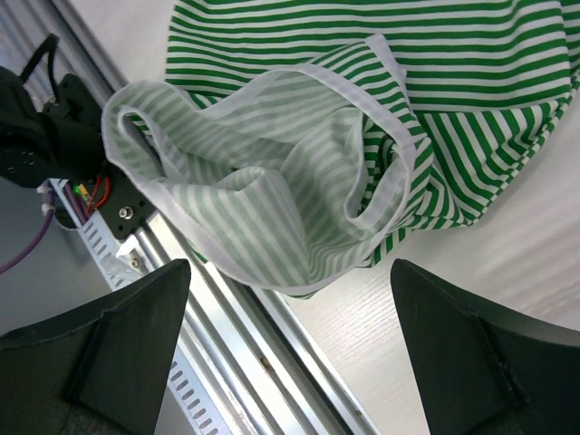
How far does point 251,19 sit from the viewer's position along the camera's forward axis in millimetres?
322

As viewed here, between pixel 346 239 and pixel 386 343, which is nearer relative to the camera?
pixel 346 239

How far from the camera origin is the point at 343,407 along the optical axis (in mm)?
300

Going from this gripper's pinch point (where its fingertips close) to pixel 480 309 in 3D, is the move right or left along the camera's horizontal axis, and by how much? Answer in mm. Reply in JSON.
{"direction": "right", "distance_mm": 50}

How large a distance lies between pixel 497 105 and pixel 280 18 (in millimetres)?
194

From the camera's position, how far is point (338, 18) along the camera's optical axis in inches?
11.41

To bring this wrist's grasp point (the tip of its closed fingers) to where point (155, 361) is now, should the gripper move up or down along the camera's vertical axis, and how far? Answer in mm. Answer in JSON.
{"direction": "down", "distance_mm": 25}

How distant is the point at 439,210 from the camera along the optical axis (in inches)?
9.06

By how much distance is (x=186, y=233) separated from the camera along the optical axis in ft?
0.675

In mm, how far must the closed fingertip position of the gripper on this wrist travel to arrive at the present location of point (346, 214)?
83

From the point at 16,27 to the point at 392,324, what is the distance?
1.872 feet

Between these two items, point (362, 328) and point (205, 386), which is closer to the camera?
point (362, 328)

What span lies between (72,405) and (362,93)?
8.11 inches

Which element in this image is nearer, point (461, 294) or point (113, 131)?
point (461, 294)

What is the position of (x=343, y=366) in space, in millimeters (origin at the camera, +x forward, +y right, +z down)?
(297, 42, 122)

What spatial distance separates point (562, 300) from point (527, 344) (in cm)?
22.4

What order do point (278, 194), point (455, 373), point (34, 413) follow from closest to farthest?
point (34, 413), point (455, 373), point (278, 194)

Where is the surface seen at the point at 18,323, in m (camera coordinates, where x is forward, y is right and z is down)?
(0.464, -0.364, 0.136)

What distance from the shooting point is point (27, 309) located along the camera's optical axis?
457mm

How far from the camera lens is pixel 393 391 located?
28.2cm

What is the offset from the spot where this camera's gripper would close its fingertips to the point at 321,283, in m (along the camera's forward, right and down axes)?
(0.069, 0.019, 0.019)

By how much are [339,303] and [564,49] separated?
9.26 inches

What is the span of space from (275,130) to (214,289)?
16.9cm

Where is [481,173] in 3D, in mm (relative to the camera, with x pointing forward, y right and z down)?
(242, 129, -33)

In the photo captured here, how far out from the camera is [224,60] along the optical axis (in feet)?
1.069

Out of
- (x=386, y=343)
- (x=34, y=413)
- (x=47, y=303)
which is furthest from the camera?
(x=47, y=303)

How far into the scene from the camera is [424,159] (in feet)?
0.691
